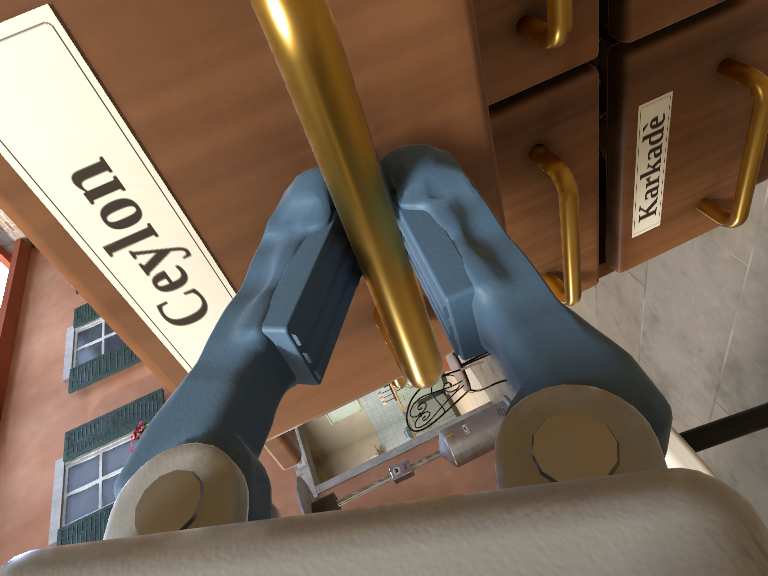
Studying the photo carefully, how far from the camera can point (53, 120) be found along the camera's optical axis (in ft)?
0.344

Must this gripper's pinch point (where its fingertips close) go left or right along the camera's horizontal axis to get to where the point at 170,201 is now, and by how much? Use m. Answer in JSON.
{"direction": "left", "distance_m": 0.044}

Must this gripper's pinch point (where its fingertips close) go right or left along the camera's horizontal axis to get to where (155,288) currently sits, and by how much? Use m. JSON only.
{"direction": "left", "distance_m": 0.052}

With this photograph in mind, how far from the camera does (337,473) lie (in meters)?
10.456

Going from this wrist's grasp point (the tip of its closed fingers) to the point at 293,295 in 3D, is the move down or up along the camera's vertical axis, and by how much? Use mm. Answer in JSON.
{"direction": "down", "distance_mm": 20}

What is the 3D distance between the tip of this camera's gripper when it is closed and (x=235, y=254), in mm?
38

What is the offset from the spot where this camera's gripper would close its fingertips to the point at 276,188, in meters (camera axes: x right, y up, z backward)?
(-0.023, 0.003, -0.008)

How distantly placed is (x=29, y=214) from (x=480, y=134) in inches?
3.92

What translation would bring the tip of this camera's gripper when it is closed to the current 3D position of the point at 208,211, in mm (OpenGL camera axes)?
(-37, -2, -6)

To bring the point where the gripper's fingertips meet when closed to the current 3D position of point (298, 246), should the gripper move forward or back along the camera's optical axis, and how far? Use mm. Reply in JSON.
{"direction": "back", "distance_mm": 18}

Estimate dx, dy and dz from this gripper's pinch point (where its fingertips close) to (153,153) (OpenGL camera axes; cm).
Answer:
(-4.5, 0.8, 0.6)

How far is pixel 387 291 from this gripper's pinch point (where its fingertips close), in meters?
0.022

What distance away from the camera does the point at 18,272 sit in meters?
10.579

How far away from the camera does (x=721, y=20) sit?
0.305m

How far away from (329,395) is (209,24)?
0.367ft

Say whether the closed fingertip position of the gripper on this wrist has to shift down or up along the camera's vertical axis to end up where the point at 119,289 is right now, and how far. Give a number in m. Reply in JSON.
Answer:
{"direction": "down", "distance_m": 0.019}

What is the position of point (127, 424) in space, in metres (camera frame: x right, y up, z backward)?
(-3.318, -1.766, -7.450)

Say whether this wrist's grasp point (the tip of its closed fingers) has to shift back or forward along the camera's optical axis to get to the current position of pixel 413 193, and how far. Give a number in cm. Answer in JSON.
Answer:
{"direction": "back", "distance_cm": 1.9}

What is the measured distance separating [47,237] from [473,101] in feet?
0.317

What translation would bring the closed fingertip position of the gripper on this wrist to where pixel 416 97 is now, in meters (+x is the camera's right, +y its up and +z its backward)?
(0.009, 0.023, -0.006)
